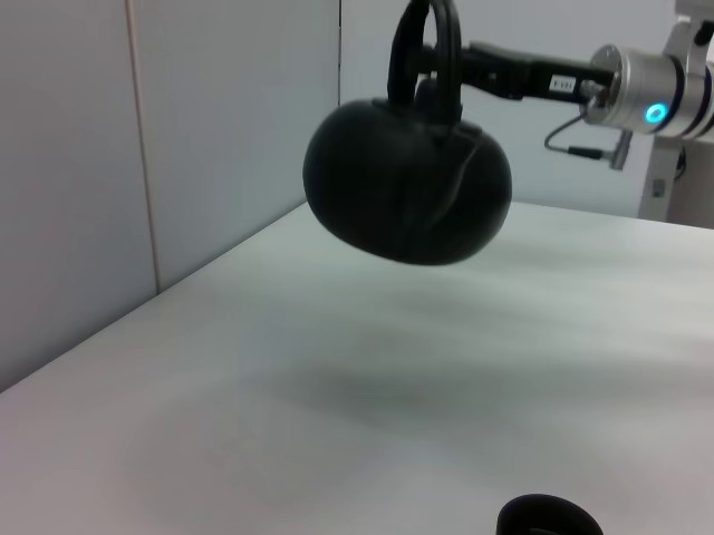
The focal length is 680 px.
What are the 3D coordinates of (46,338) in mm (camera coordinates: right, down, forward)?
(-229, 52, 520)

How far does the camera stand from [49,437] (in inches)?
17.33

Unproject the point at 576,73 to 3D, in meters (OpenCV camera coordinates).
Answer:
(0.144, -0.125, 0.434)

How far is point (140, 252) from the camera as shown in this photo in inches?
23.56

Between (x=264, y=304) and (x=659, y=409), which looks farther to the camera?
(x=264, y=304)

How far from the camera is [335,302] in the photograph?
2.033ft

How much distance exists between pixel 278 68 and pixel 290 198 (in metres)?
0.160

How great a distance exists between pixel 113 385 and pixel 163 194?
0.191 m

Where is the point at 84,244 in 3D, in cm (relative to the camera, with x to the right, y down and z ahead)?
(-20.7, -2.0, 53.6)

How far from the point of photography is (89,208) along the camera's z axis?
53.4cm

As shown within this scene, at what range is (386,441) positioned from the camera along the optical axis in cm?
44.2

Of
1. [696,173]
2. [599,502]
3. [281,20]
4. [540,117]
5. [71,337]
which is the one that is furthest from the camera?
[696,173]

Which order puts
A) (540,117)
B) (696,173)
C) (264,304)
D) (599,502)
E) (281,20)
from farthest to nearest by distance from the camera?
(696,173) → (540,117) → (281,20) → (264,304) → (599,502)

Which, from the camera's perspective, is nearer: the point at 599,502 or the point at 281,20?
the point at 599,502

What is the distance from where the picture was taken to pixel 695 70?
440 mm

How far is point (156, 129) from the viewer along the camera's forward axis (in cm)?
58.8

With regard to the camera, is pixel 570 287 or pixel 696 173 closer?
pixel 570 287

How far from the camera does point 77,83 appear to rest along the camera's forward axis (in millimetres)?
499

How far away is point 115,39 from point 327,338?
0.286 m

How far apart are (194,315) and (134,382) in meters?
0.106

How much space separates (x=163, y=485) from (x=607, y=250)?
539 millimetres

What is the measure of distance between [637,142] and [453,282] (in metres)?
0.328

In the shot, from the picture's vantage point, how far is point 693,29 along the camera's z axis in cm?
43.4
